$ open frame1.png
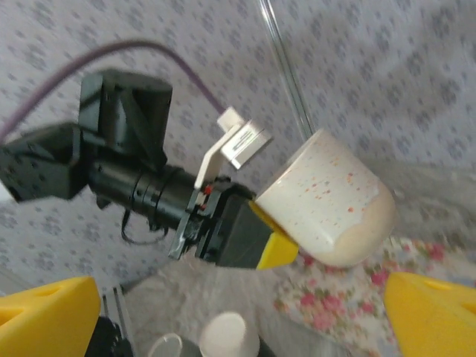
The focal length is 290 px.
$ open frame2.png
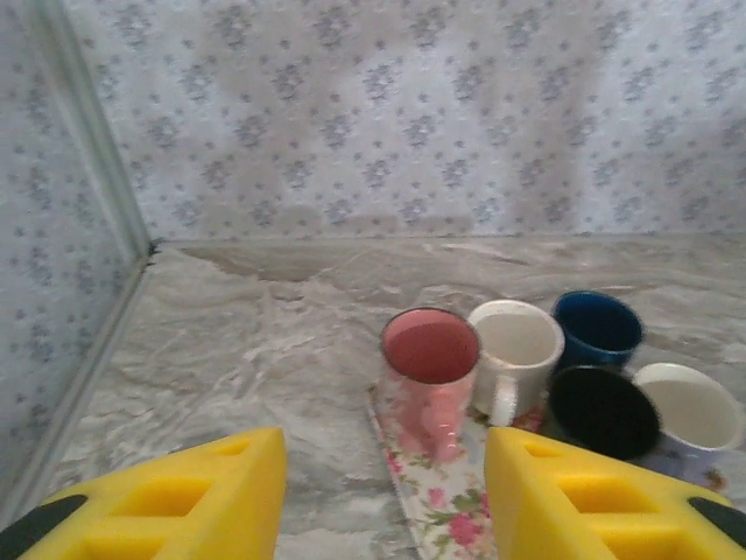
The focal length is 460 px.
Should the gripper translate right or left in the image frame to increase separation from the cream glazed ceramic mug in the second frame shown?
left
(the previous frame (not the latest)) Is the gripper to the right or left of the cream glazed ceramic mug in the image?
left
